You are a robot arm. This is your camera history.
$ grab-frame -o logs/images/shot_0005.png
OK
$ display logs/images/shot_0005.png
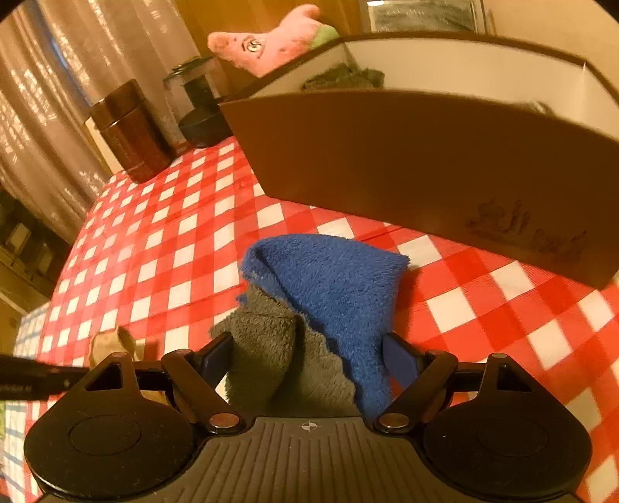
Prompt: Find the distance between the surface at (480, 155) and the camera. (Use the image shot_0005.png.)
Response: 13.4 cm

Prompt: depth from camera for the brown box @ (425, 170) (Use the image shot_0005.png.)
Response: 16.8 cm

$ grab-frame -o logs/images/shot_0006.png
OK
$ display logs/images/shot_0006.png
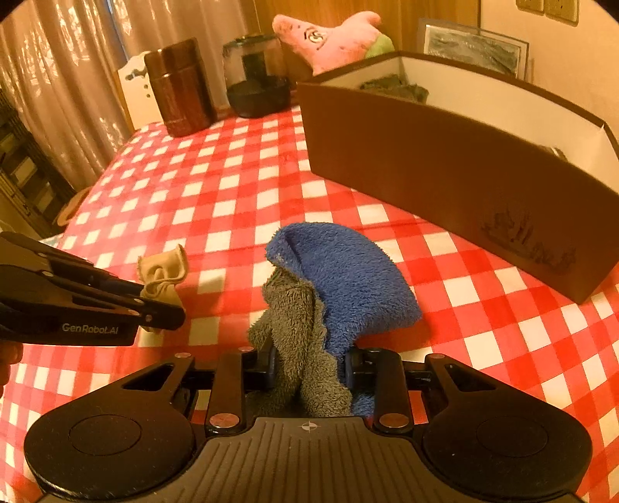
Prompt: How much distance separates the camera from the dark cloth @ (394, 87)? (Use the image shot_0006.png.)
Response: 35.0 cm

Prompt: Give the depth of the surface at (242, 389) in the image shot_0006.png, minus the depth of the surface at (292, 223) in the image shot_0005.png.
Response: -19.9 cm

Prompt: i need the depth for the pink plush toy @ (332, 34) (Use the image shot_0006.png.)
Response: 39.5 cm

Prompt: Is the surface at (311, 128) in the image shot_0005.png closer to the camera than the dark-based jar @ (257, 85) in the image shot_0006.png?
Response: yes

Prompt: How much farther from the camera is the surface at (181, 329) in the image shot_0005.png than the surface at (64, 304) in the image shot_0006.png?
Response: 15.1 cm

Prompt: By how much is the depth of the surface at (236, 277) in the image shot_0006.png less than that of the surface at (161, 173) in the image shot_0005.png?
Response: 21.0 cm

